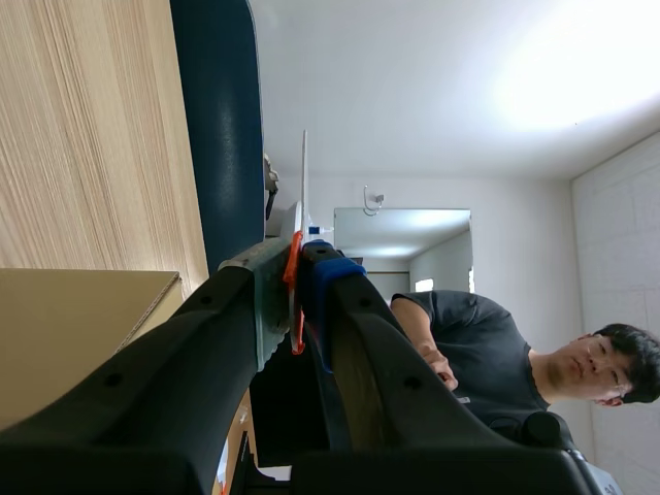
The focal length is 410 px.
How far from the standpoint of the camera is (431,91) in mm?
1668

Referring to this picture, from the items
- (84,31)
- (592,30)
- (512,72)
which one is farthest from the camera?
(512,72)

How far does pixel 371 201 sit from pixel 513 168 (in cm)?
88.8

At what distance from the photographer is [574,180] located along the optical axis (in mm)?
2532

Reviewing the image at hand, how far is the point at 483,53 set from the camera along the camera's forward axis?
1413mm

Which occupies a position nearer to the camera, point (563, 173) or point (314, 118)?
point (314, 118)

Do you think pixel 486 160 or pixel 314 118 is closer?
pixel 314 118

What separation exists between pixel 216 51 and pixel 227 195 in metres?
0.192

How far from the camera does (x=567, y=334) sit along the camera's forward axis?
2.447 meters

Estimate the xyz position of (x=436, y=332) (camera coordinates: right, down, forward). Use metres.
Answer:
(0.287, 0.250, 1.153)

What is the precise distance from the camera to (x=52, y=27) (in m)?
0.257

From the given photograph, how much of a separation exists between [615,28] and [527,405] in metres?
1.202

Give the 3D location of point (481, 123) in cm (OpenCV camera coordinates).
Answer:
(69.1, -58.1, 191.7)

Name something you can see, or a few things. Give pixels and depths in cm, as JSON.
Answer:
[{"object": "person", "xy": [464, 352], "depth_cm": 110.1}, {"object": "cardboard box", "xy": [72, 341], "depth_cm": 15.9}]

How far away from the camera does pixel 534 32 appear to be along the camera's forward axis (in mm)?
1306

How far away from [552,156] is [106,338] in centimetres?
251.9

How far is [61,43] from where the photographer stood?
0.266 meters

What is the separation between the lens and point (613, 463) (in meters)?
2.173
